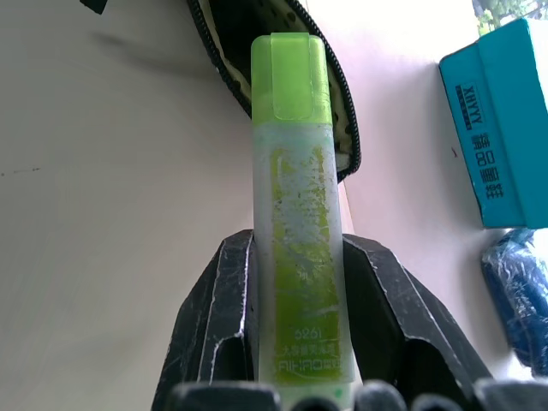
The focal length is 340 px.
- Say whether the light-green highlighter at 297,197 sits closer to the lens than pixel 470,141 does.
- Yes.
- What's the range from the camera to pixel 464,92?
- 35.2cm.
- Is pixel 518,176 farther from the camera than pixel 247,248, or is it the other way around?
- Pixel 518,176.
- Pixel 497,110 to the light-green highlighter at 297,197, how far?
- 34.3cm.
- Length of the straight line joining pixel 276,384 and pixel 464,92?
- 37.6cm.
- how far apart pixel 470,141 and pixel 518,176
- 5.8cm.
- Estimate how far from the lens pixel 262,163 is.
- 9.2cm.
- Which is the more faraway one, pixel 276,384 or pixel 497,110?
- Pixel 497,110.
